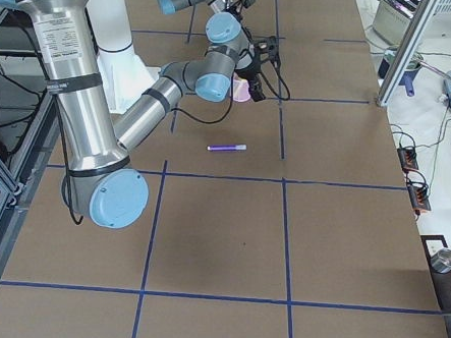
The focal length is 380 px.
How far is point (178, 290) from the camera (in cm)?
102.7
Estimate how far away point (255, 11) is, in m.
1.818
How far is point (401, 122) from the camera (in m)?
1.544
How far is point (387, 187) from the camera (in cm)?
122.4
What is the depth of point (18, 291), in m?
1.025
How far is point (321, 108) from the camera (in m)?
1.447
